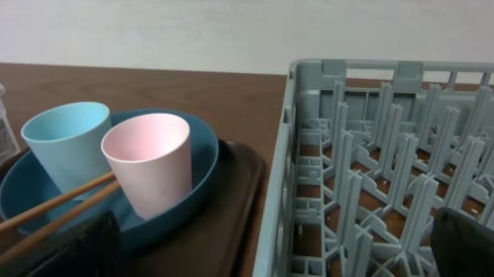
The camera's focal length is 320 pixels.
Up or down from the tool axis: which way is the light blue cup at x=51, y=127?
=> Go down.
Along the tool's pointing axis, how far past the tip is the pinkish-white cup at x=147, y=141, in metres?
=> Approx. 0.20 m.
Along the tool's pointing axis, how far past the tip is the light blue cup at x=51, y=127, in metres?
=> Approx. 0.21 m.
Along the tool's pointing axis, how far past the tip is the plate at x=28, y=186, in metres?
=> Approx. 0.18 m.
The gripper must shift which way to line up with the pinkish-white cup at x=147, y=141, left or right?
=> Easy: left.
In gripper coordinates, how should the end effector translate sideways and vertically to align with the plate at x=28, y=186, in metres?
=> The gripper should go 0.23 m left and 0.11 m down.
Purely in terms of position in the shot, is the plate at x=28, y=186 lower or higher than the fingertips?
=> The plate at x=28, y=186 is higher in the shot.
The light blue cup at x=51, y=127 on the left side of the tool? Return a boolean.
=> true
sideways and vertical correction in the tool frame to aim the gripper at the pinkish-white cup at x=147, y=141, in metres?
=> Go 0.12 m left and 0.08 m down.
